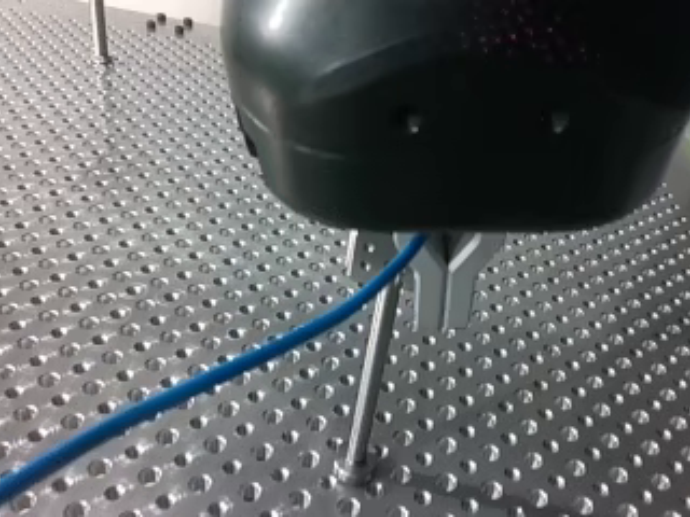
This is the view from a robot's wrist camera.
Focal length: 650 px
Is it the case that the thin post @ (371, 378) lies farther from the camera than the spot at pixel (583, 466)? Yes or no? No.
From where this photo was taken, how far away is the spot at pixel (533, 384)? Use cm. 33 cm.
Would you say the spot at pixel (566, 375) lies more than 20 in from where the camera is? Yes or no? No.
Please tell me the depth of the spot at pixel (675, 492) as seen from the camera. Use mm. 286 mm.
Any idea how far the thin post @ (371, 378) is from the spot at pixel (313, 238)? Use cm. 19 cm.
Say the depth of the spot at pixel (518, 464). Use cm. 29 cm.
